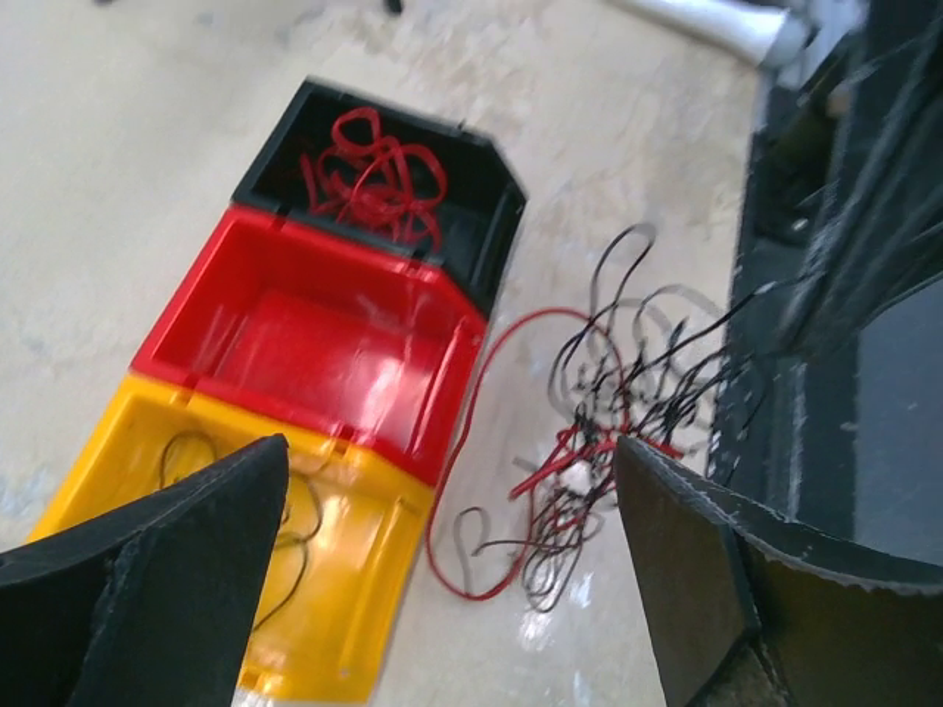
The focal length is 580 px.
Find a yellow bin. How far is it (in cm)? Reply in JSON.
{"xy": [321, 629], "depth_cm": 33.8}
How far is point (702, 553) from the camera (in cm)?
9.4
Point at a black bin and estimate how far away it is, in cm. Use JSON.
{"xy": [482, 212], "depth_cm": 47.1}
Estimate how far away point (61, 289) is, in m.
0.400
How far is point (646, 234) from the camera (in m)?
0.498
